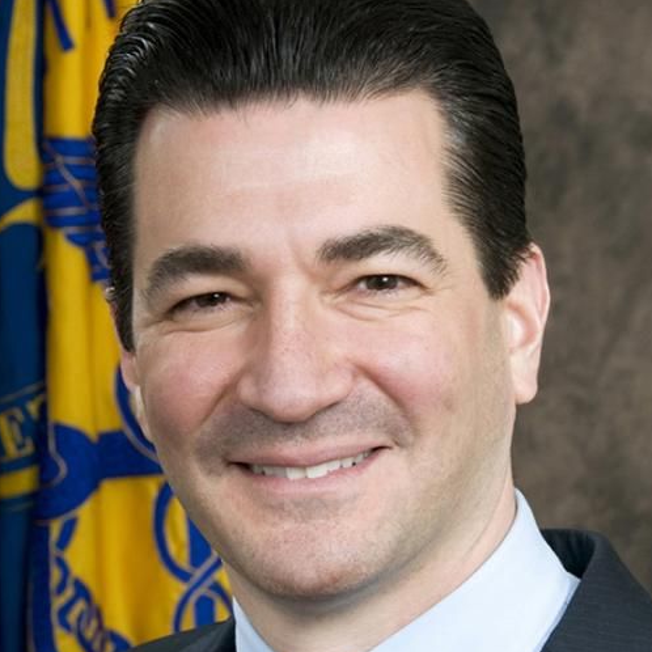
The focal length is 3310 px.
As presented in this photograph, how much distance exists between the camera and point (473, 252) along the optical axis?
3.72 m

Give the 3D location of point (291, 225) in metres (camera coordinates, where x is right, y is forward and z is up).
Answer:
(-0.04, 3.41, 0.10)

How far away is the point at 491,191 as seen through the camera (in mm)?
3792

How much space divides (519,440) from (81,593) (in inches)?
54.2

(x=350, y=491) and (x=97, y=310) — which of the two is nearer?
(x=350, y=491)

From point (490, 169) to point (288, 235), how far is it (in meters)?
0.45

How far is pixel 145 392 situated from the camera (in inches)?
147

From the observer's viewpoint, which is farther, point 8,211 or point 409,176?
point 8,211

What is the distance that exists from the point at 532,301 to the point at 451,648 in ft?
1.74

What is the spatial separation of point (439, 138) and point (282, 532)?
0.47m

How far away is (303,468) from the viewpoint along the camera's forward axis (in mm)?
3568

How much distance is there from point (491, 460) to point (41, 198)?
7.81ft

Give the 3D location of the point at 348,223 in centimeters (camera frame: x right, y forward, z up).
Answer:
(2, 344, 11)

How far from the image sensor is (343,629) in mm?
3567

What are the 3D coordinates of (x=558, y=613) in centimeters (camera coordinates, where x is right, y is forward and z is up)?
(26, 370, -32)

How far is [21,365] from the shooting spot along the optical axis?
595 cm

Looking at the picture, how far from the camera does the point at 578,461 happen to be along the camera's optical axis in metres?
6.91

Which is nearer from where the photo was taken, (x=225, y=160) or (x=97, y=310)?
(x=225, y=160)

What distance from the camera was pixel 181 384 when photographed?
3586 mm

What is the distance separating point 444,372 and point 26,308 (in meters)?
2.52

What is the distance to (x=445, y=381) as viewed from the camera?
354cm
